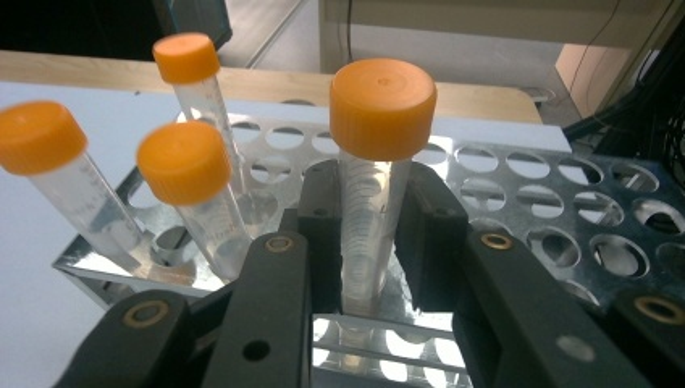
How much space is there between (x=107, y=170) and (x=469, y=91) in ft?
1.16

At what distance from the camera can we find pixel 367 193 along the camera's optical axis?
0.07 metres

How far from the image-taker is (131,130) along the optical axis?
0.30m

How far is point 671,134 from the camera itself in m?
1.04

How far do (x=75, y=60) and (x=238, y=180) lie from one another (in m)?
0.43

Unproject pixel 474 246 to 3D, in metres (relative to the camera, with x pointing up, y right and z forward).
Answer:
(-0.011, 0.028, 0.074)

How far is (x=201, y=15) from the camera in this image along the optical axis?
5.264ft

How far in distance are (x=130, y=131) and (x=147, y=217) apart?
0.662 ft

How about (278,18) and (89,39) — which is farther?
(278,18)

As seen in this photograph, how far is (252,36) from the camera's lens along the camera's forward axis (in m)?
2.11

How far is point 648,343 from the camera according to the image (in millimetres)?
52

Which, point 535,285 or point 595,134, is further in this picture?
point 595,134

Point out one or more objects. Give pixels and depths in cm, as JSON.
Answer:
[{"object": "metal rack", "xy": [564, 210], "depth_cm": 14.4}]

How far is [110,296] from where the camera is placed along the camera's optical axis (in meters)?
0.15

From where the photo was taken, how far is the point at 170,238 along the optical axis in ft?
0.44

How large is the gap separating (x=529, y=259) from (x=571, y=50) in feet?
6.82

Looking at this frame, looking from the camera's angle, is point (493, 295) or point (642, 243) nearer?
point (493, 295)

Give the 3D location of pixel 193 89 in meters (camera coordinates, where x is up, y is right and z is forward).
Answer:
(0.039, -0.054, 0.128)
